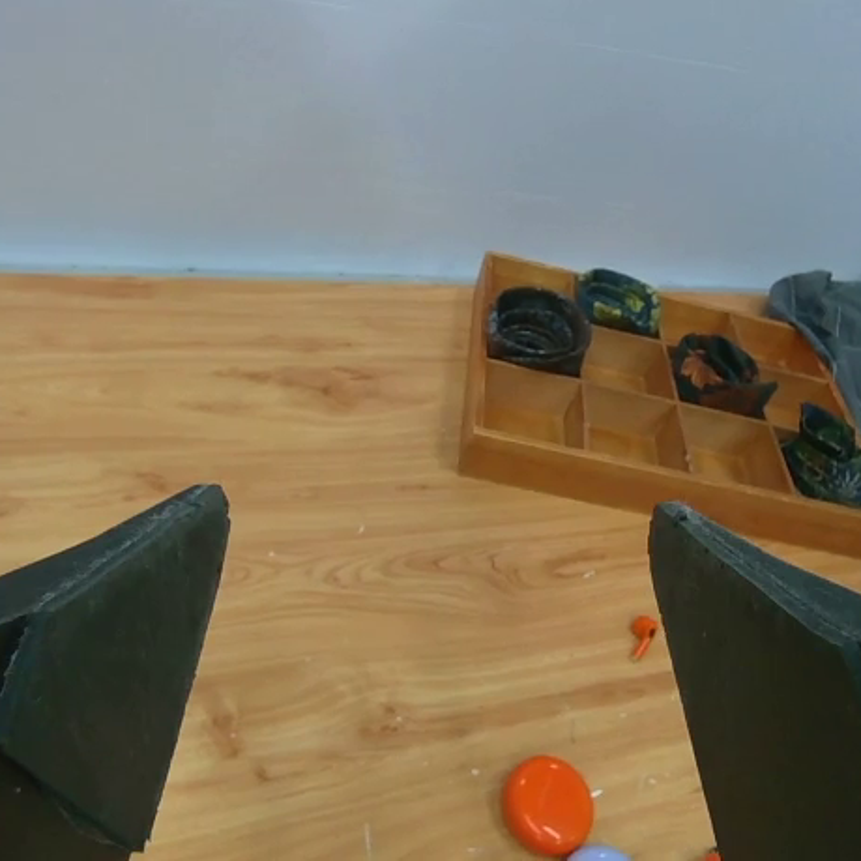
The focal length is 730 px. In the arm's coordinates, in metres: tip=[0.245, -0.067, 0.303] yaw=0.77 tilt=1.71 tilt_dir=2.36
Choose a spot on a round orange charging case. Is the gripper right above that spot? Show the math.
Round orange charging case: pixel (547, 796)
Going straight down, the gripper lands: below the picture
Gap right in the picture ≈ 0.118 m
Gap up in the picture ≈ 0.056 m
Picture right, in the arm's axes = (cos(yaw), sin(yaw)) = (cos(0.77), sin(0.77)) = (0.718, 0.696)
Picture up, in the arm's axes = (-sin(yaw), cos(yaw)) = (-0.696, 0.718)
Move = gap right × picture right + gap up × picture up = 0.118 × (0.718, 0.696) + 0.056 × (-0.696, 0.718) = (0.046, 0.122) m
New position = tip + move = (0.245, -0.067) + (0.046, 0.122) = (0.291, 0.055) m
Length of the move = √(0.046² + 0.122²) = 0.130 m
Lined up (within 0.02 m)? 0.130 ≥ 0.02, so no
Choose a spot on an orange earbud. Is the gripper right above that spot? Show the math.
Orange earbud: pixel (642, 626)
Going straight down, the gripper lands: below the picture
Gap right in the picture ≈ 0.200 m
Gap up in the picture ≈ 0.176 m
Picture right, in the arm's axes = (cos(yaw), sin(yaw)) = (cos(0.77), sin(0.77)) = (0.718, 0.696)
Picture up, in the arm's axes = (-sin(yaw), cos(yaw)) = (-0.696, 0.718)
Move = gap right × picture right + gap up × picture up = 0.200 × (0.718, 0.696) + 0.176 × (-0.696, 0.718) = (0.021, 0.266) m
New position = tip + move = (0.245, -0.067) + (0.021, 0.266) = (0.266, 0.199) m
Length of the move = √(0.021² + 0.266²) = 0.267 m
Lined up (within 0.02 m)? 0.267 ≥ 0.02, so no
